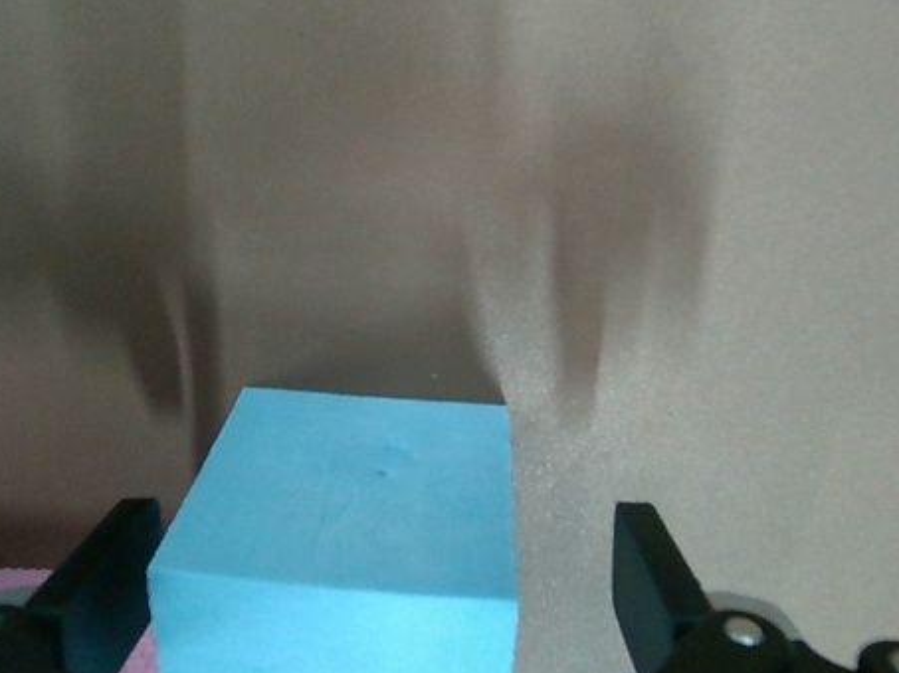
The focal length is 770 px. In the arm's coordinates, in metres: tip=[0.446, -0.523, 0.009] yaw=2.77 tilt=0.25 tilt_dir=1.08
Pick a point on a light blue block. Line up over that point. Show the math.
Light blue block: at (335, 569)
Spot straight below the gripper: (387, 546)
Offset right in the image ≈ -0.004 m
Offset up in the image ≈ 0.027 m (as if seen from straight overhead; perspective puts the point's pixel below the landing spot)
Image right, in the arm's axes = (cos(yaw), sin(yaw)) = (cos(2.77), sin(2.77)) = (-0.932, 0.363)
Image up, in the arm's axes = (-sin(yaw), cos(yaw)) = (-0.363, -0.932)
Move = offset right * image right + offset up * image up = -0.004 * (-0.932, 0.363) + 0.027 * (-0.363, -0.932) = (-0.006, -0.027) m
Target = tip + move = (0.446, -0.523) + (-0.006, -0.027) = (0.440, -0.550) m
Distance to move = sqrt((-0.006)^2 + (-0.027)^2) = 0.028 m
Lined up to begin with (within 0.02 m)? 0.028 >= 0.02, so no
